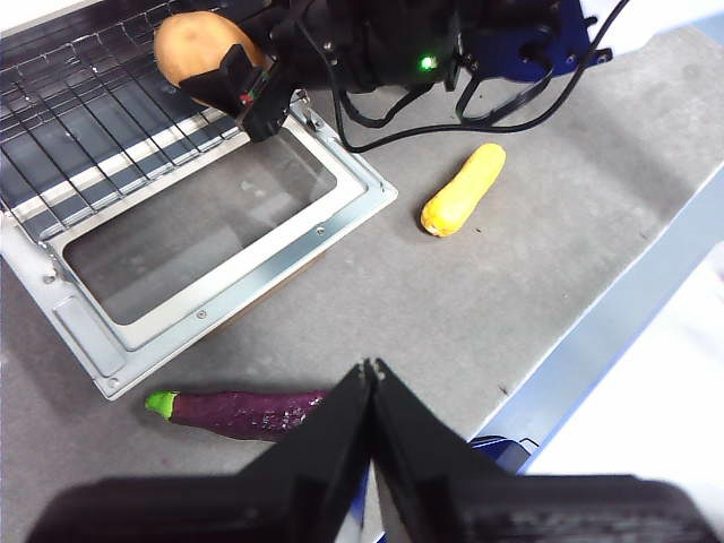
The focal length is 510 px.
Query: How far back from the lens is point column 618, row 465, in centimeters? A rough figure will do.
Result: I'd estimate 44 centimeters.
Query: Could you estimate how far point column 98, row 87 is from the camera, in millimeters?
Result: It's 503 millimeters away.
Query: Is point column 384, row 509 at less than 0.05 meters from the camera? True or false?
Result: false
